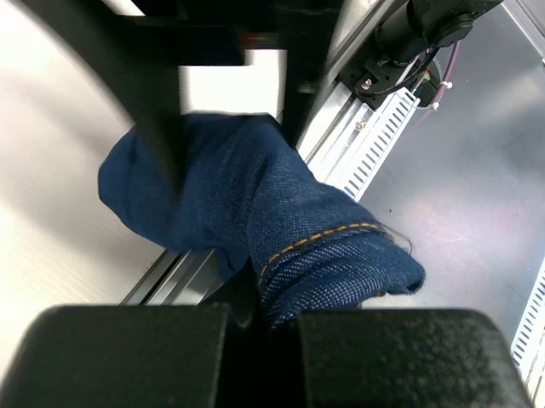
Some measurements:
Q: The surface at 267,291 nearer to the lens than the surface at 293,27?
1. No 2. Yes
A: 2
Q: Is the surface at 475,291 in excess of 110 centimetres from the lens?
1. No 2. Yes
A: 1
Q: Where along the depth axis is the surface at 451,236, counting from the camera?
1. 46.6 centimetres 2. 31.5 centimetres 3. 68.9 centimetres
A: 1
Q: If I'm looking through this camera, how far away is the surface at 520,148?
1. 54.2 centimetres 2. 26.0 centimetres
A: 1
Q: Camera-to-surface at 311,201 range?
1. 10.6 centimetres 2. 6.5 centimetres 3. 4.0 centimetres 4. 17.3 centimetres
A: 1
Q: How far from the surface at 475,291 is the surface at 293,27?
1. 25.4 centimetres 2. 48.9 centimetres
A: 2
